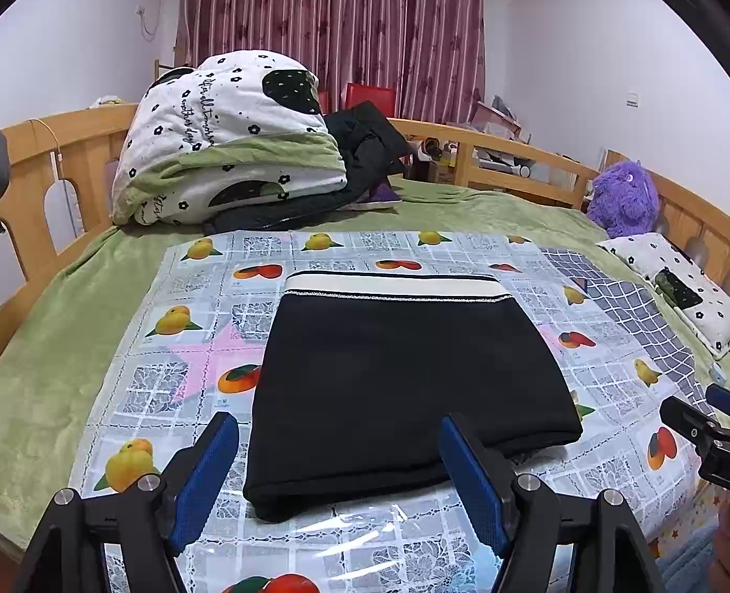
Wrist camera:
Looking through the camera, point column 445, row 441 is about 3.9 inches away.
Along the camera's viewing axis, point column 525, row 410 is 10.5 inches out.
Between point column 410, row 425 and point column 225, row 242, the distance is 21.0 inches.
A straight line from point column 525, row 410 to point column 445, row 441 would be 8.5 inches long.
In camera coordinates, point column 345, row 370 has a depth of 11.9 inches.
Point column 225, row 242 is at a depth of 24.2 inches.
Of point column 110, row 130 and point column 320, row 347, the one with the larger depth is point column 110, row 130.
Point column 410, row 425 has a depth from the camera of 9.9 inches.
